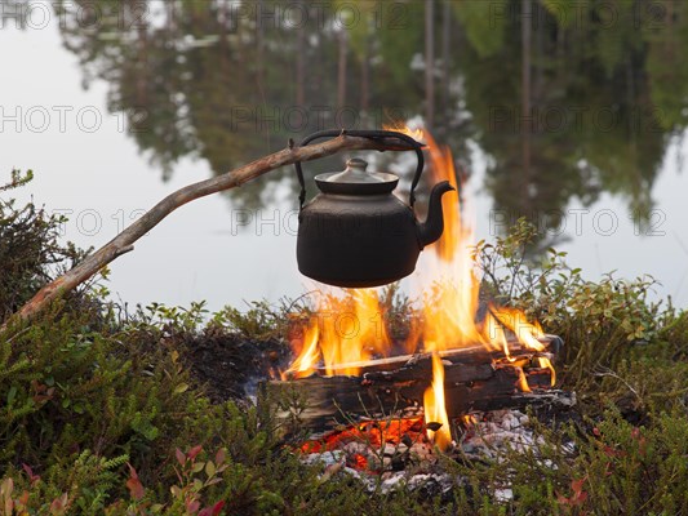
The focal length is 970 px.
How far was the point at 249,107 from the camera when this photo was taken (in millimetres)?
20624

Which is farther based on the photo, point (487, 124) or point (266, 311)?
point (487, 124)

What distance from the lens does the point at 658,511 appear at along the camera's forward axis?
3943mm

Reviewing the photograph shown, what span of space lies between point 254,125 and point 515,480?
58.7 feet

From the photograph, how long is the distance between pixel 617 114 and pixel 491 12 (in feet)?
12.0

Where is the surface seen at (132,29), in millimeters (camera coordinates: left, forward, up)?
(5700, 26114, 6170)

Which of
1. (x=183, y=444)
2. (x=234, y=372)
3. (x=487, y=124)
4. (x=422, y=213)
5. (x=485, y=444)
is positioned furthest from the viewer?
(x=487, y=124)

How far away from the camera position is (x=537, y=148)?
740 inches

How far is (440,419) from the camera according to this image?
196 inches

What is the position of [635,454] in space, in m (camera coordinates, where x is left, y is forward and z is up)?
(-1.18, 3.88, -0.79)

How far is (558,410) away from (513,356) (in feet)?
1.30

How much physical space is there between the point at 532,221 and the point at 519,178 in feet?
8.71

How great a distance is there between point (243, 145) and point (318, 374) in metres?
14.6

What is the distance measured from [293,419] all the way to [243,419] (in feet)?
1.30

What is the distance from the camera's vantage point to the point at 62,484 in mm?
3493

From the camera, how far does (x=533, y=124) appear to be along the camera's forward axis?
67.2ft

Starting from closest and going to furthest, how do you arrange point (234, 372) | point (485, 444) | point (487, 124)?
point (485, 444) < point (234, 372) < point (487, 124)

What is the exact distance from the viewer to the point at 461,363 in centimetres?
503

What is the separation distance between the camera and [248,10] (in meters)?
24.8

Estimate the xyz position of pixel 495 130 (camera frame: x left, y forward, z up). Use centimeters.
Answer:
(-317, 2025, 267)

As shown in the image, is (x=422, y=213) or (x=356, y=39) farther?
(x=356, y=39)

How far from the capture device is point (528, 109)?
2045 cm
